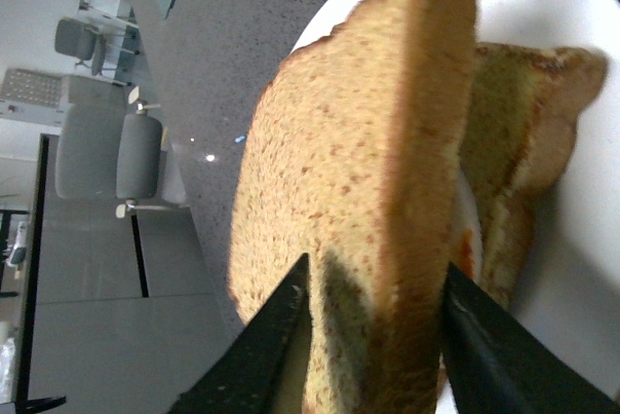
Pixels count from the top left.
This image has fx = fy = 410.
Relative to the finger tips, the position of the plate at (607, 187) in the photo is higher.
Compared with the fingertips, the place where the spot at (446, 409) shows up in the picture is lower.
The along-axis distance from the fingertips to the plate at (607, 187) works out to 1.1 cm.
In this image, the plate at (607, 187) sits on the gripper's right.
